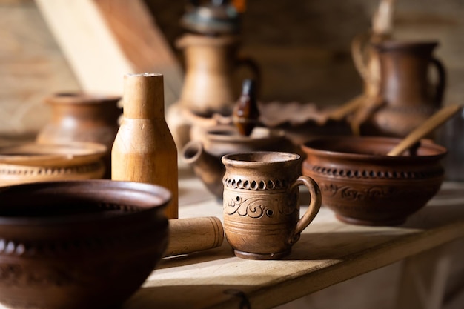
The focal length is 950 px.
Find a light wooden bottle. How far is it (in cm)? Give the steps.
Position in the image: (145, 138)
Opposite edges: (136, 75), (167, 217)
Apparent size = sqrt((167 - 136)^2 + (217 - 75)^2) = 145 px
Physical size ≈ 15.6 cm
Depth = focal length * physical size / apparent size = 950 * 15.6 / 145 = 102.2 cm
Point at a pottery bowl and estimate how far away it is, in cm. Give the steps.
Position in the image: (373, 178)
Opposite edges: (303, 170), (439, 184)
Apparent size = sqrt((439 - 303)^2 + (184 - 170)^2) = 137 px
Physical size ≈ 16.1 cm
Depth = focal length * physical size / apparent size = 950 * 16.1 / 137 = 111.6 cm
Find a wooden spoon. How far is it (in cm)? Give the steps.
Position in the image: (425, 129)
Opposite edges: (387, 155), (458, 104)
Apparent size = sqrt((458 - 387)^2 + (155 - 104)^2) = 87 px
Physical size ≈ 10.9 cm
Depth = focal length * physical size / apparent size = 950 * 10.9 / 87 = 119.0 cm
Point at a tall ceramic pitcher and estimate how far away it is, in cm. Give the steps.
Position in the image: (405, 87)
Opposite edges: (390, 135), (421, 41)
Apparent size = sqrt((421 - 390)^2 + (135 - 41)^2) = 99 px
Physical size ≈ 15.0 cm
Depth = focal length * physical size / apparent size = 950 * 15.0 / 99 = 143.9 cm
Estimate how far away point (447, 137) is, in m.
1.43
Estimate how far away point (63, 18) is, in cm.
161.1
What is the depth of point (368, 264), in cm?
103.4
